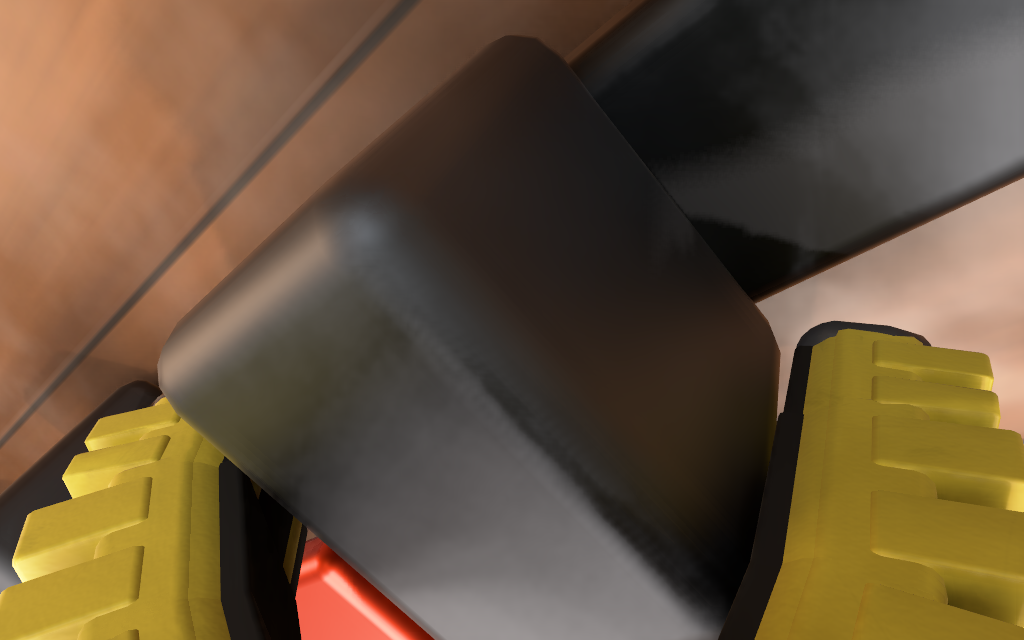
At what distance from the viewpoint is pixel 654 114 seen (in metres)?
0.106

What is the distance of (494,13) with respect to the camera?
130 millimetres

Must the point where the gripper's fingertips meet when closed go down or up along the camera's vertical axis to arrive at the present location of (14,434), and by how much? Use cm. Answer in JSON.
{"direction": "down", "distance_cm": 2.2}

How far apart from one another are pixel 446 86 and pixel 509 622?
0.218 feet

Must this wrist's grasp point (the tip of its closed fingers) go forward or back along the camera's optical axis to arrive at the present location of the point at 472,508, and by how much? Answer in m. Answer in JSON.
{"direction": "back", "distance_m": 0.035}

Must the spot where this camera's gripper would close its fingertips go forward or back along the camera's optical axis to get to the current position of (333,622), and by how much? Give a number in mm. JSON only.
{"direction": "forward", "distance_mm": 24}

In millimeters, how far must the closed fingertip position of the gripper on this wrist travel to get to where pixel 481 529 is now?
34

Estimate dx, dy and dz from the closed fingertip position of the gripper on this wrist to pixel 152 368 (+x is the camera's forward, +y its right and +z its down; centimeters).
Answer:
(11.0, -11.3, -0.7)

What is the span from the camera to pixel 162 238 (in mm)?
191

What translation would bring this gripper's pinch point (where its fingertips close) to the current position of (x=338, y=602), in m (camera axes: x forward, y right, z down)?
(0.018, -0.034, 0.030)

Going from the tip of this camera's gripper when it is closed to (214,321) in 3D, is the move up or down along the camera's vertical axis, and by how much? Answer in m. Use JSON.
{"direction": "up", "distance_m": 0.021}

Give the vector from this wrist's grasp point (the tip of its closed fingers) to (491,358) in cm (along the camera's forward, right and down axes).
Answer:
(-4.6, -0.4, -1.8)

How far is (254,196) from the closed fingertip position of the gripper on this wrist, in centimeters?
9.8

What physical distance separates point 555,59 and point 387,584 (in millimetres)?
74

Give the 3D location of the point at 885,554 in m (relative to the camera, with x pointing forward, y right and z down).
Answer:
(0.069, 0.035, 0.022)

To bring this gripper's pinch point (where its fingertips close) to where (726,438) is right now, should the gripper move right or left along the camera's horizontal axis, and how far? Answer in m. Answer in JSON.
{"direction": "right", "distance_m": 0.024}

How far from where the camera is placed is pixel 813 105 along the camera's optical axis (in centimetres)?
9.8

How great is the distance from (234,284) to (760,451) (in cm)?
6.8

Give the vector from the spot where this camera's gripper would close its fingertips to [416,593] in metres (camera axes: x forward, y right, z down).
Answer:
(-0.020, -0.015, 0.014)

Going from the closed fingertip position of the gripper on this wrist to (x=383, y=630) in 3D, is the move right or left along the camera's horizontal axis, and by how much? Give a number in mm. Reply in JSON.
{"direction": "left", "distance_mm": 26}
